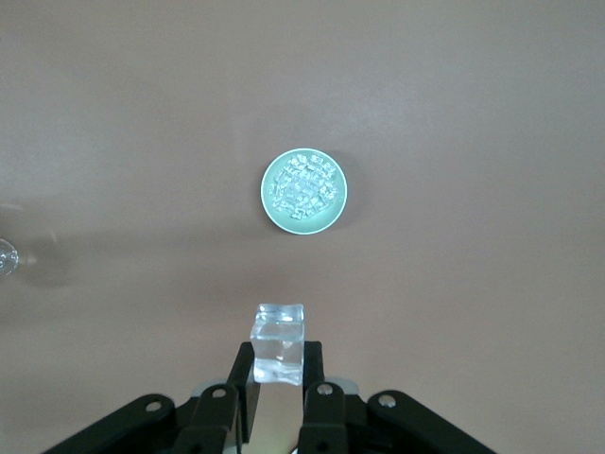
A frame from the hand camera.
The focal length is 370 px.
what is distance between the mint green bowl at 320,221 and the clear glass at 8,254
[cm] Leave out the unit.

55.4

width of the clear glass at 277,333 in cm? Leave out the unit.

2.2

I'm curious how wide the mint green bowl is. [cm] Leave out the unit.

13.6

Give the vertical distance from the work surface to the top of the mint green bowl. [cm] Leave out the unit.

4.1

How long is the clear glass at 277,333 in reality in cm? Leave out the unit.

3.4

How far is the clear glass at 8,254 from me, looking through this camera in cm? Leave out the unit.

64.1

